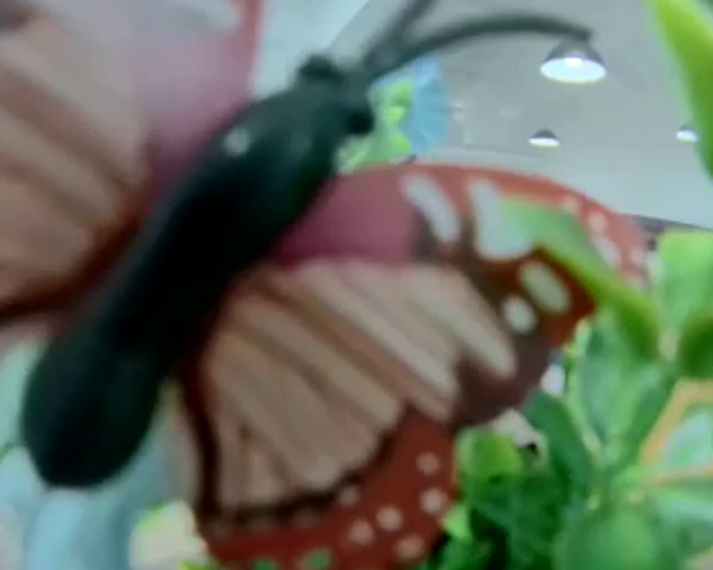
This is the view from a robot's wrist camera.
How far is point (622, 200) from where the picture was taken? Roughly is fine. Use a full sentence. Measured from the camera, point (622, 200) is 5.1 metres away.
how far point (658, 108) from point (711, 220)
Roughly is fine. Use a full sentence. Going straight from point (658, 108) to point (711, 220) covers 2.1 metres.
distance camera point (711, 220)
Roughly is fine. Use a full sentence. Looking through the camera, point (711, 220) is about 3.8 metres away.
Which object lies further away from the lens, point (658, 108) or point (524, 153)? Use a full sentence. Of point (658, 108) and point (524, 153), the one farther from the camera is point (524, 153).
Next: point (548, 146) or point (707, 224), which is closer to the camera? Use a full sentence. Of the two, point (548, 146) and point (707, 224), the one nearest the camera is point (707, 224).
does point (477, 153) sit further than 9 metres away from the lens No.
